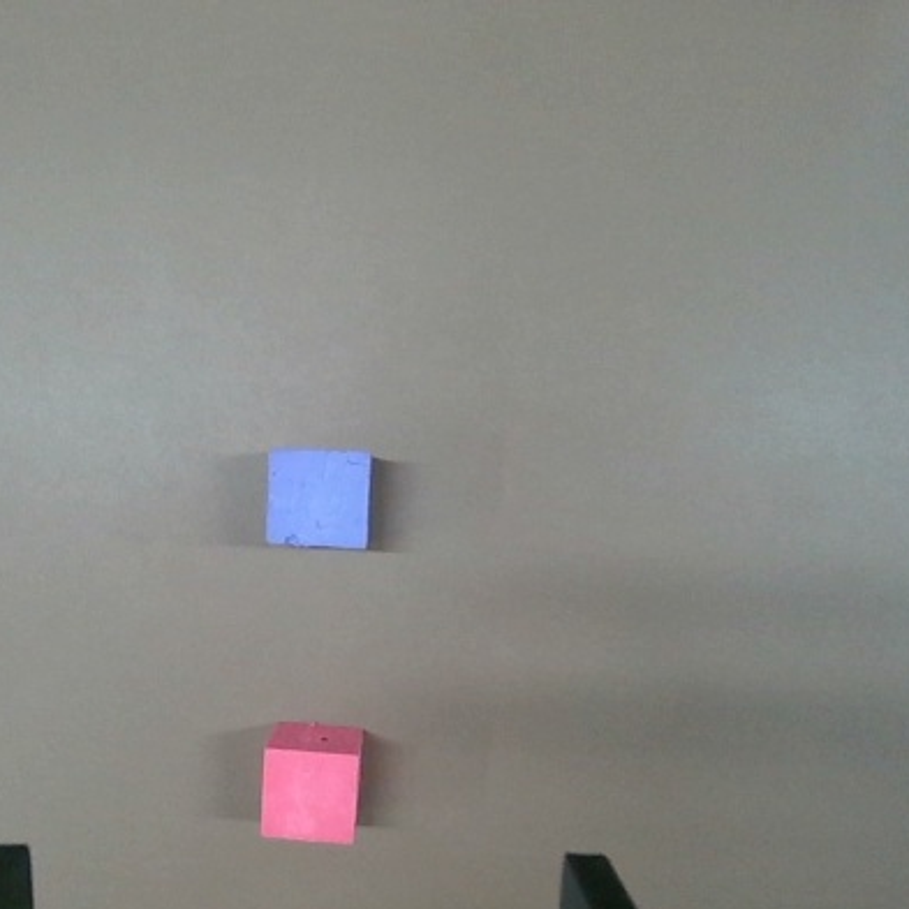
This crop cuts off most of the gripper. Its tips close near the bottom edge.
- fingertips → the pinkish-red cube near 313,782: 41cm
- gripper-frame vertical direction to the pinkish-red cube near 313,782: down
